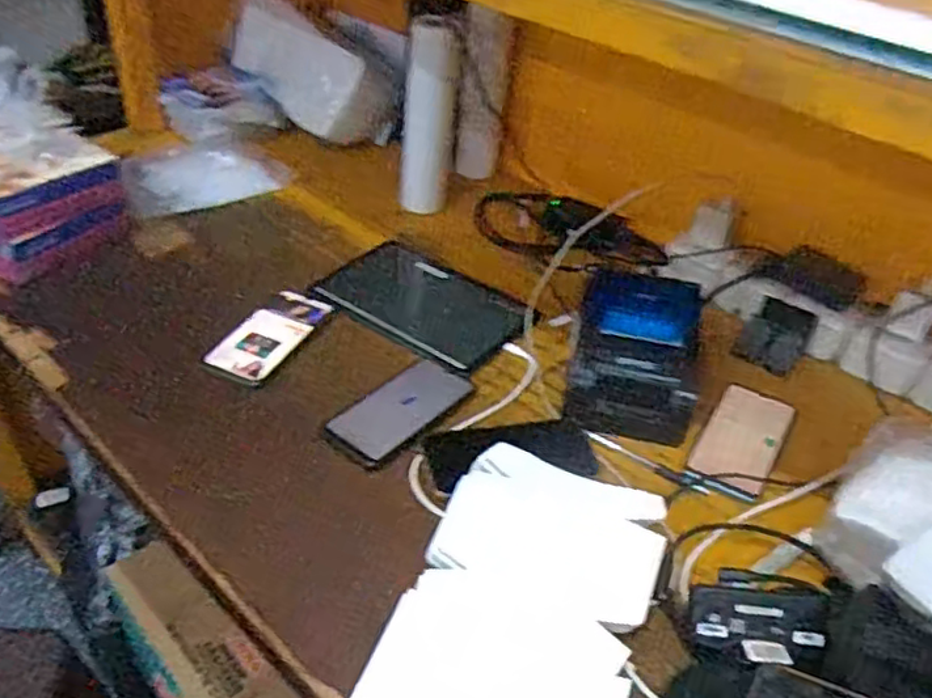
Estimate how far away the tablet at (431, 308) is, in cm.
94.2
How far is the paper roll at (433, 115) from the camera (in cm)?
104.6
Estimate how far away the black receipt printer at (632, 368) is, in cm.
80.0
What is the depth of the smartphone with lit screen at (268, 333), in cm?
87.9
